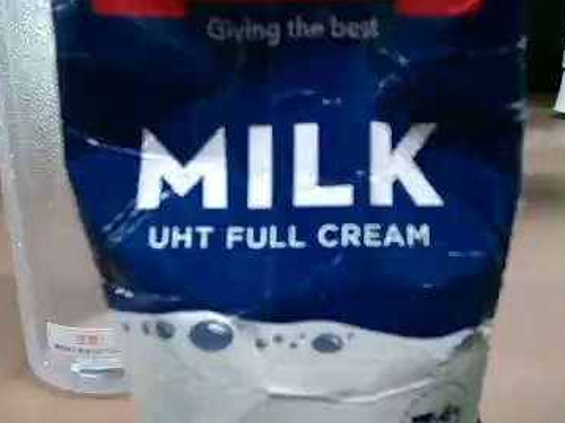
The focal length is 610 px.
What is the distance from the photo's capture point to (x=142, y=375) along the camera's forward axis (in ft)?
0.279

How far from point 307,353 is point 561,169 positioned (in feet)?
2.328

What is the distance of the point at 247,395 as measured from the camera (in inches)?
3.12

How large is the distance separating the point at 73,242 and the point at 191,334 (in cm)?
19.3

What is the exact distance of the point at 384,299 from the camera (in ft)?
0.246

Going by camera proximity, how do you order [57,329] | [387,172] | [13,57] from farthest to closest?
[57,329]
[13,57]
[387,172]

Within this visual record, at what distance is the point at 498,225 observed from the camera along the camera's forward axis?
0.244 ft

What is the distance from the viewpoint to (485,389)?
26.3 cm

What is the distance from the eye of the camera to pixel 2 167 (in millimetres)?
265

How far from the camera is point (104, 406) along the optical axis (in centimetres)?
26.7

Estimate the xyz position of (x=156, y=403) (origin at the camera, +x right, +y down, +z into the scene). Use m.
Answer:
(-0.017, 0.026, 0.086)

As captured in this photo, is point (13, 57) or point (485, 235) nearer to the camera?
point (485, 235)

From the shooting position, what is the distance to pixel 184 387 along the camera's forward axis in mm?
82

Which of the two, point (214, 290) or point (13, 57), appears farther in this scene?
point (13, 57)

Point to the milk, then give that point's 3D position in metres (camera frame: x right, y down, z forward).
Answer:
[290, 183], at (0.001, -0.003, 0.075)

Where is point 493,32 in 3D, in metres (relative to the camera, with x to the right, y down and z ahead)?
(0.025, -0.021, 0.069)

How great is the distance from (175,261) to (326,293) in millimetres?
19

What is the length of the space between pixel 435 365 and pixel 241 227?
3.1cm
